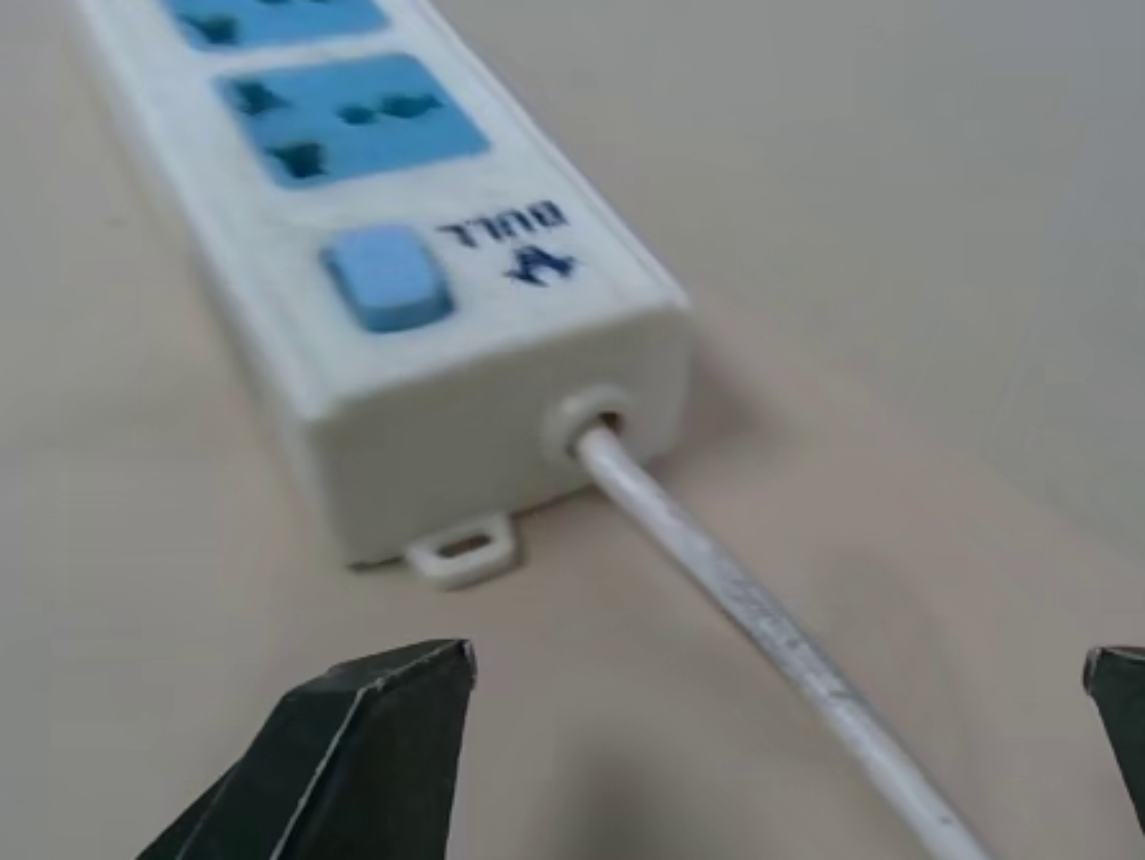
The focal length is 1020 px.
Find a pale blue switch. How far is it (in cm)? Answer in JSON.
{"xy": [383, 265], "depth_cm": 13.8}
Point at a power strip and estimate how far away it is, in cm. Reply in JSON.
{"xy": [440, 301], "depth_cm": 13.7}
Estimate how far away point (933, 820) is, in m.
0.128
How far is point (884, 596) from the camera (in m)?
0.165
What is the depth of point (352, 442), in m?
0.134
